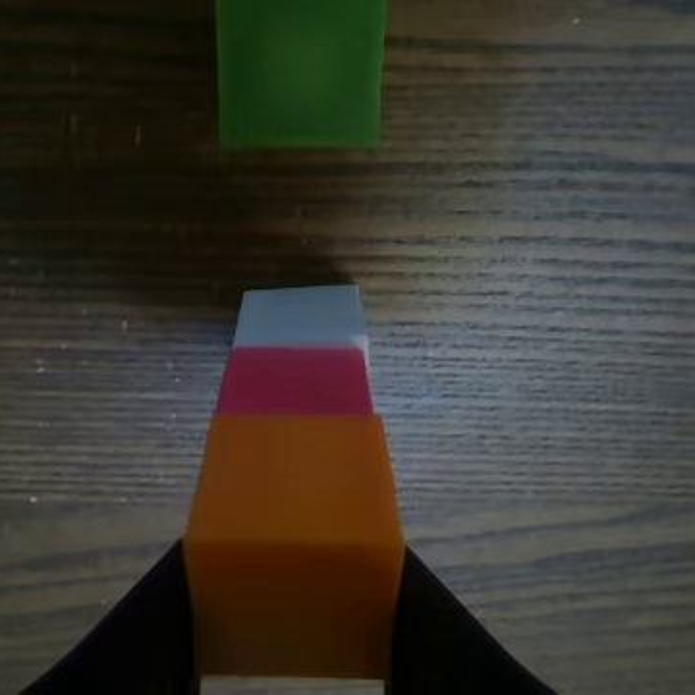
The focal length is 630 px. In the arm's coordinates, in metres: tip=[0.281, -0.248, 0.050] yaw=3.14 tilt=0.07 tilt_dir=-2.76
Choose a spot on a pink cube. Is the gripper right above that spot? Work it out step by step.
Pink cube: pixel (298, 379)
Where the gripper would land: (287, 580)
Gap right in the picture ≈ 0.002 m
Gap up in the picture ≈ 0.024 m
Picture right, in the arm's axes = (cos(yaw), sin(yaw)) = (cos(3.14), sin(3.14)) = (-1.000, 0.002)
Picture up, in the arm's axes = (-sin(yaw), cos(yaw)) = (-0.002, -1.000)
Move = gap right × picture right + gap up × picture up = 0.002 × (-1.000, 0.002) + 0.024 × (-0.002, -1.000) = (-0.002, -0.024) m
Goal = tip + move = (0.281, -0.248) + (-0.002, -0.024) = (0.279, -0.272) m
Length of the move = √((-0.002)² + (-0.024)²) = 0.024 m
Lined up (within 0.02 m)? 0.024 ≥ 0.02, so no
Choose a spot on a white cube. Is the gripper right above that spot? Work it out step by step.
White cube: pixel (300, 315)
Where the gripper would land: (287, 580)
Gap right in the picture ≈ 0.003 m
Gap up in the picture ≈ 0.025 m
Picture right, in the arm's axes = (cos(yaw), sin(yaw)) = (cos(3.14), sin(3.14)) = (-1.000, 0.002)
Picture up, in the arm's axes = (-sin(yaw), cos(yaw)) = (-0.002, -1.000)
Move = gap right × picture right + gap up × picture up = 0.003 × (-1.000, 0.002) + 0.025 × (-0.002, -1.000) = (-0.003, -0.025) m
Goal = tip + move = (0.281, -0.248) + (-0.003, -0.025) = (0.278, -0.273) m
Length of the move = √((-0.003)² + (-0.025)²) = 0.025 m
Lined up (within 0.02 m)? 0.025 ≥ 0.02, so no
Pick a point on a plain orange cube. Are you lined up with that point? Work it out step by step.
Plain orange cube: pixel (298, 491)
Where the gripper would land: (287, 580)
Gap right in the picture ≈ 0.002 m
Gap up in the picture ≈ 0.021 m
Picture right, in the arm's axes = (cos(yaw), sin(yaw)) = (cos(3.14), sin(3.14)) = (-1.000, 0.002)
Picture up, in the arm's axes = (-sin(yaw), cos(yaw)) = (-0.002, -1.000)
Move = gap right × picture right + gap up × picture up = 0.002 × (-1.000, 0.002) + 0.021 × (-0.002, -1.000) = (-0.002, -0.021) m
Goal = tip + move = (0.281, -0.248) + (-0.002, -0.021) = (0.279, -0.269) m
Length of the move = √((-0.002)² + (-0.021)²) = 0.021 m
Lined up (within 0.02 m)? 0.021 ≥ 0.02, so no
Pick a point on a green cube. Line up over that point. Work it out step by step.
Green cube: pixel (300, 72)
Where the gripper would land: (287, 580)
Gap right in the picture ≈ 0.003 m
Gap up in the picture ≈ 0.071 m
Picture right, in the arm's axes = (cos(yaw), sin(yaw)) = (cos(3.14), sin(3.14)) = (-1.000, 0.002)
Picture up, in the arm's axes = (-sin(yaw), cos(yaw)) = (-0.002, -1.000)
Move = gap right × picture right + gap up × picture up = 0.003 × (-1.000, 0.002) + 0.071 × (-0.002, -1.000) = (-0.003, -0.071) m
Goal = tip + move = (0.281, -0.248) + (-0.003, -0.071) = (0.278, -0.319) m
Length of the move = √((-0.003)² + (-0.071)²) = 0.071 m
Lined up already (within 0.02 m)? 0.071 ≥ 0.02, so no
